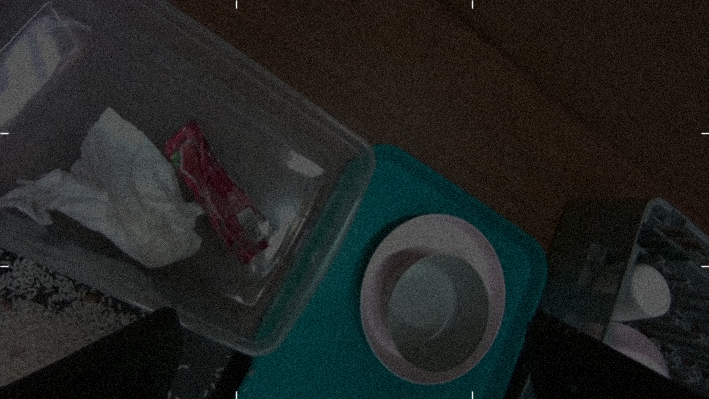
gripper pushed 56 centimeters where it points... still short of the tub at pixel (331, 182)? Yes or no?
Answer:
No.
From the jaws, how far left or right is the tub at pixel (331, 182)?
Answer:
To be in line with the tub at pixel (331, 182), the fingertips should slide 2.6 centimeters to the left.
